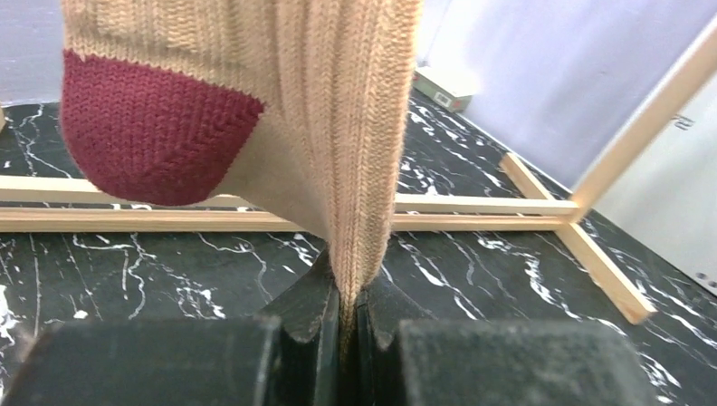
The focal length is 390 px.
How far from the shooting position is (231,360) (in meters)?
0.031

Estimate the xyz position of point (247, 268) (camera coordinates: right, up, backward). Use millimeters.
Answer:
(-88, -52, -310)

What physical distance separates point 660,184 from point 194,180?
2.002ft

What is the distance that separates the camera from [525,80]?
2.201 feet

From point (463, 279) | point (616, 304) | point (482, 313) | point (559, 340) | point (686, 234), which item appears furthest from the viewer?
point (686, 234)

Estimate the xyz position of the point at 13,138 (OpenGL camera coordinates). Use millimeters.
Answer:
(-303, 57, -336)

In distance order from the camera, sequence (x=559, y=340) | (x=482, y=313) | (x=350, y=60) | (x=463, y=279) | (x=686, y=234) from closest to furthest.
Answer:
(x=559, y=340) → (x=350, y=60) → (x=482, y=313) → (x=463, y=279) → (x=686, y=234)

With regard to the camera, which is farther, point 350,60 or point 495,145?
point 495,145

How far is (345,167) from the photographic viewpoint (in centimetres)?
8.6

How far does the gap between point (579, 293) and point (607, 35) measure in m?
0.392

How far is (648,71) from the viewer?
0.541m

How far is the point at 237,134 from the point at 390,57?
0.047 meters

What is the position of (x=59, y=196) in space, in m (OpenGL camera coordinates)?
(-0.205, 0.005, -0.263)

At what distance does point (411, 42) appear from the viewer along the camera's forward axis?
0.072 metres

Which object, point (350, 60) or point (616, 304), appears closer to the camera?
point (350, 60)

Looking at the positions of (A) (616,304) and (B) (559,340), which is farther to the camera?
(A) (616,304)

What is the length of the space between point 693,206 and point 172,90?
626 mm

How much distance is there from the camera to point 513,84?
68.7cm

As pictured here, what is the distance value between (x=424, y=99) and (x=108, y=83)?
2.149ft

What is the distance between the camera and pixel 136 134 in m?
0.091

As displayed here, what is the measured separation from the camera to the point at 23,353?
0.218m

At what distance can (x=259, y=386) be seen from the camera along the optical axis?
31 mm

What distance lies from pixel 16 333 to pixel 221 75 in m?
0.239
